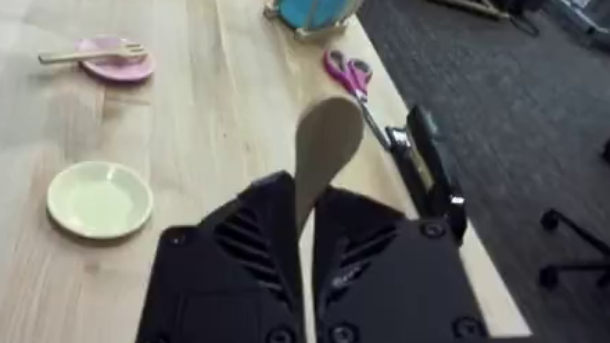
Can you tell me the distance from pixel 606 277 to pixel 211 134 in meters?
2.063

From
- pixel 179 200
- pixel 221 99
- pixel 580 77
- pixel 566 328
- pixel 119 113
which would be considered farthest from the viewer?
pixel 580 77

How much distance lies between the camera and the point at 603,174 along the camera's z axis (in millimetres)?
2912

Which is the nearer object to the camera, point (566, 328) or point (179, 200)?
point (179, 200)

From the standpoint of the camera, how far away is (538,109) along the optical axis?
3.242m

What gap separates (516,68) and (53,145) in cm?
369.4

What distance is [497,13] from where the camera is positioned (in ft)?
13.347

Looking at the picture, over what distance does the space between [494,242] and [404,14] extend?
2.039m

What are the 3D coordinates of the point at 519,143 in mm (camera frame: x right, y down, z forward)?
(1170, -153, 2777)

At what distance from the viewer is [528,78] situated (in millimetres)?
3577

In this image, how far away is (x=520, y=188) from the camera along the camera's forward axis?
8.033 feet

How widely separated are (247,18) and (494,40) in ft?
11.714

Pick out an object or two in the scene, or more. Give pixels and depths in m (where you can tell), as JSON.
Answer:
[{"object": "wooden spoon", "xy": [329, 145]}, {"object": "black stapler", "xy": [426, 156], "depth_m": 0.582}, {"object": "wooden fork", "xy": [94, 52], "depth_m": 0.518}]

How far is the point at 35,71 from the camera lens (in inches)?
19.27

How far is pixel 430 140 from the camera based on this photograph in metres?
0.581

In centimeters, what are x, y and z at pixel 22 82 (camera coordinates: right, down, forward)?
(-26.6, -8.4, 47.2)

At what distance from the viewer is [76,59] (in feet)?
1.660

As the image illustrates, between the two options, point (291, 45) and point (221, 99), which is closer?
point (221, 99)
